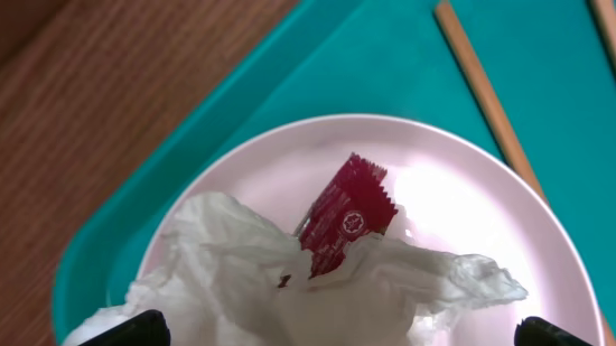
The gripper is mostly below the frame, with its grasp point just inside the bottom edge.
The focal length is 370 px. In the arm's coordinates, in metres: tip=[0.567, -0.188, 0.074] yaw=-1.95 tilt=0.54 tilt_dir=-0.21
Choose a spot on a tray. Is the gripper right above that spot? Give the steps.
Tray: pixel (354, 56)
Spot straight below the gripper: (348, 310)
Error right in the image ≈ -0.002 m
Error up in the image ≈ 0.109 m
Image right, in the arm's axes = (cos(yaw), sin(yaw)) = (cos(-1.95), sin(-1.95)) = (-0.370, -0.929)
Image up, in the arm's axes = (-sin(yaw), cos(yaw)) = (0.929, -0.370)
Move = error right × image right + error up × image up = -0.002 × (-0.370, -0.929) + 0.109 × (0.929, -0.370) = (0.102, -0.038) m
Target = tip + move = (0.567, -0.188) + (0.102, -0.038) = (0.669, -0.226) m
Distance to move = √(0.102² + (-0.038)²) = 0.109 m
Lined up (within 0.02 m)? 0.109 ≥ 0.02, so no
